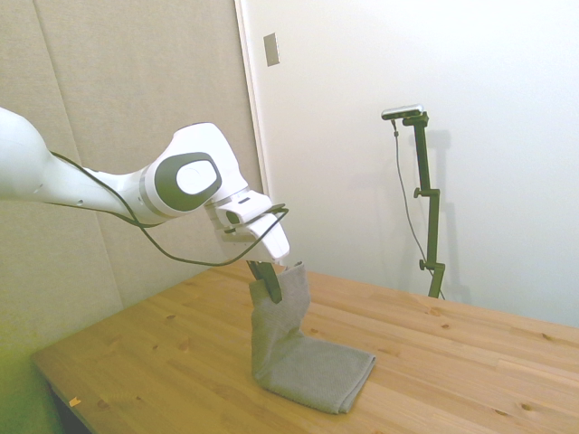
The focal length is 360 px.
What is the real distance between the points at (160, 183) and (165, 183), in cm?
0.6
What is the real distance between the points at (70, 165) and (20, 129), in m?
0.137
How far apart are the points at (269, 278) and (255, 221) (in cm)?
13.7
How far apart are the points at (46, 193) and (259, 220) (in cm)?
29.1
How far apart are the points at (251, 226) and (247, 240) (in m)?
0.059
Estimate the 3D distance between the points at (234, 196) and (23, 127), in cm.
29.2
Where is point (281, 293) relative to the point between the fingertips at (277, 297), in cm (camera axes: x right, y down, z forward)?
0.9, -0.8, -0.3
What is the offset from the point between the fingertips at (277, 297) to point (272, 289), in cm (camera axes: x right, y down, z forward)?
-0.8, -1.7, -1.7
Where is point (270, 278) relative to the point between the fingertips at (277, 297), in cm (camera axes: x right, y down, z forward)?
-1.1, -3.8, -2.3
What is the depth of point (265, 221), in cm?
56.8
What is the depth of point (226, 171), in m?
0.590
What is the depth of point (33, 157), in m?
0.402
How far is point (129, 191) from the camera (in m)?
0.562
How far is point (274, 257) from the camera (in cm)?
56.9
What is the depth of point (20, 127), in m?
0.391
